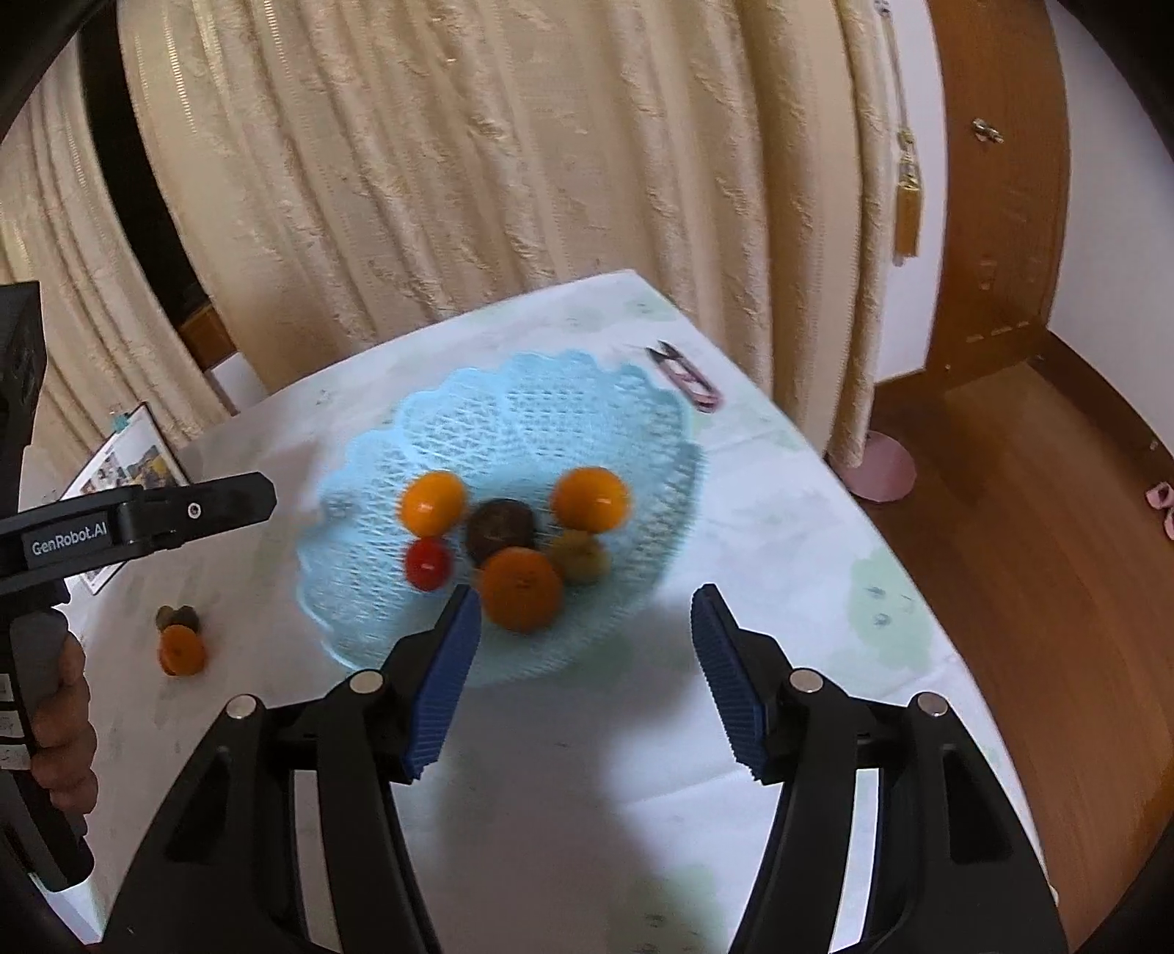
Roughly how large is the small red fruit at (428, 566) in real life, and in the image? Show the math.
Actual size ≈ 2.9 cm
Endpoints: (428, 537), (428, 591)
Size in the image = 591 − 537 = 54 px
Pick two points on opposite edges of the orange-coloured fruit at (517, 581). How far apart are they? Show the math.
Actual size ≈ 3.9 cm
Endpoints: (504, 549), (536, 629)
Size in the image = √((536 − 504)² + (629 − 549)²) = 86 px
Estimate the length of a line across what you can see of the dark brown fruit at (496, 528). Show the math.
Actual size ≈ 3.8 cm
Endpoints: (464, 540), (534, 516)
Size in the image = √((534 − 464)² + (540 − 516)²) = 74 px
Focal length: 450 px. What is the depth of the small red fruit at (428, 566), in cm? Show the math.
Depth = focal length × actual size ÷ size in the image = 450 × 2.9 ÷ 54 = 24.2 cm
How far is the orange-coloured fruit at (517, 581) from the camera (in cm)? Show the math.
Depth = focal length × actual size ÷ size in the image = 450 × 3.9 ÷ 86 = 20.4 cm
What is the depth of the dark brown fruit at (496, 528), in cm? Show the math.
Depth = focal length × actual size ÷ size in the image = 450 × 3.8 ÷ 74 = 23.1 cm
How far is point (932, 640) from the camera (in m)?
0.153
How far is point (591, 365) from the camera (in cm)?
26.8
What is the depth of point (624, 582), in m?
0.191
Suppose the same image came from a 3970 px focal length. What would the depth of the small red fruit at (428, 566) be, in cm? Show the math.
Depth = focal length × actual size ÷ size in the image = 3970 × 2.9 ÷ 54 = 213.2 cm
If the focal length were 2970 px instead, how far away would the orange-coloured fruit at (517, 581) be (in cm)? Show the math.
Depth = focal length × actual size ÷ size in the image = 2970 × 3.9 ÷ 86 = 134.7 cm
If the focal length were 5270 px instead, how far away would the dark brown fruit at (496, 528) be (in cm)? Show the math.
Depth = focal length × actual size ÷ size in the image = 5270 × 3.8 ÷ 74 = 270.6 cm
